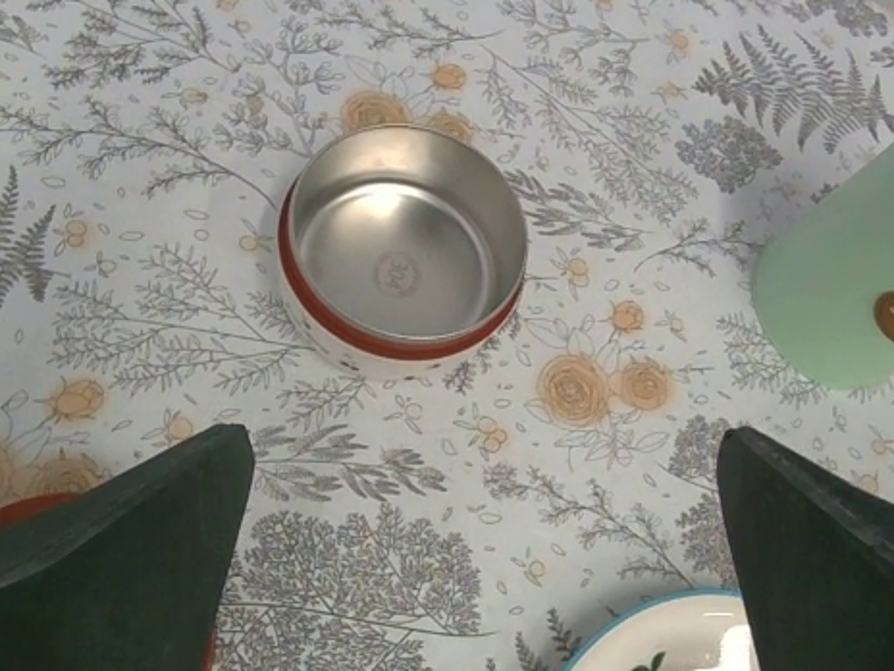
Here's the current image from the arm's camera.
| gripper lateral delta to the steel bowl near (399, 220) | 1.9 in to the left |
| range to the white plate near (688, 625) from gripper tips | 11.1 in |
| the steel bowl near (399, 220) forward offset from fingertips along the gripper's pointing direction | 9.4 in |
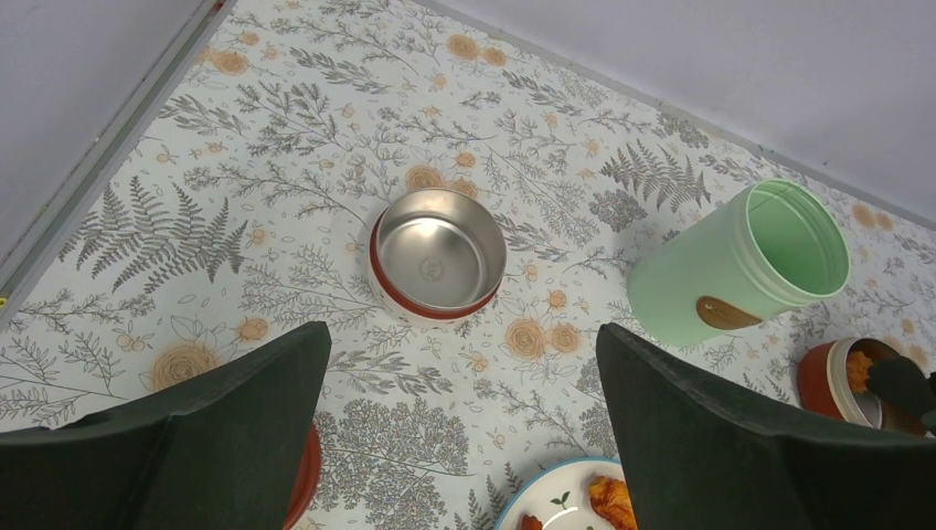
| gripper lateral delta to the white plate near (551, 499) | 2.6 in to the right |
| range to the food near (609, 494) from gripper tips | 11.8 in |
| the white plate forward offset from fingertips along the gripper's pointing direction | 0.8 in |
